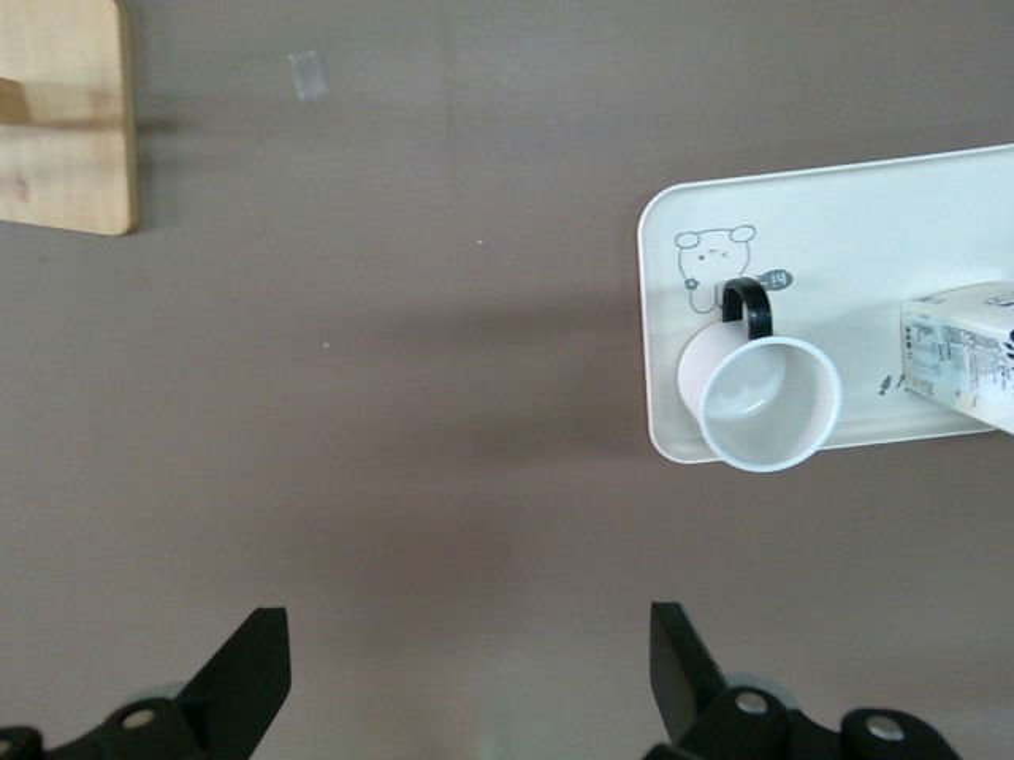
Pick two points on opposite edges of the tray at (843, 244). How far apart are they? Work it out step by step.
True size ≈ 22.0 cm
Opposite edges: (818, 170), (847, 445)
Size in pixels = √((847 - 818)² + (445 - 170)²) = 277 px
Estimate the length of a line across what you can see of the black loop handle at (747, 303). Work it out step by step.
True size ≈ 4.2 cm
Opposite edges: (747, 277), (747, 338)
Size in pixels = 338 - 277 = 61 px
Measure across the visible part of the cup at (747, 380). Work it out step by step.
True size ≈ 11.7 cm
Opposite edges: (701, 331), (815, 451)
Size in pixels = √((815 - 701)² + (451 - 331)²) = 166 px
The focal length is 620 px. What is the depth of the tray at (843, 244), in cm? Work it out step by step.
Distance from the camera = focal length · true size / size in pixels = 620 · 22.0 / 277 = 49.2 cm
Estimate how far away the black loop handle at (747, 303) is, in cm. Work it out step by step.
Distance from the camera = focal length · true size / size in pixels = 620 · 4.2 / 61 = 42.7 cm
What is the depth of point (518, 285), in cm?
46.5
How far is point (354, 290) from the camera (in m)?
0.466
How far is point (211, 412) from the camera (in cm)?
49.6
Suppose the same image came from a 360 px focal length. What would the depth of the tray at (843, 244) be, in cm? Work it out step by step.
Distance from the camera = focal length · true size / size in pixels = 360 · 22.0 / 277 = 28.6 cm
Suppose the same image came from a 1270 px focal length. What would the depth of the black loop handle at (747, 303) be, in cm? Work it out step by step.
Distance from the camera = focal length · true size / size in pixels = 1270 · 4.2 / 61 = 87.4 cm
